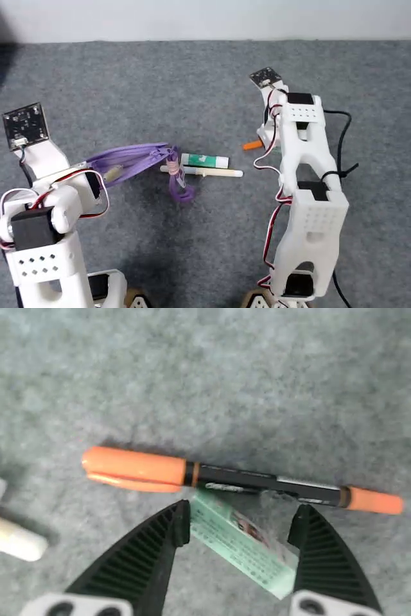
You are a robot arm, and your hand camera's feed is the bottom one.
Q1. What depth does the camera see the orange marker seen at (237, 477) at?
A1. 0.122 m

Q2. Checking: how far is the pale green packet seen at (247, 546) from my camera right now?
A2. 0.123 m

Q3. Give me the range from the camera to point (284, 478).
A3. 0.127 m

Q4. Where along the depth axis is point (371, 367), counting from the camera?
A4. 0.123 m

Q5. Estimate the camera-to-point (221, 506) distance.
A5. 0.129 m

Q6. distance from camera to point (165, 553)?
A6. 0.103 m

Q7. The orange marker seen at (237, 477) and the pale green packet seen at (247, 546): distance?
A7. 0.030 m

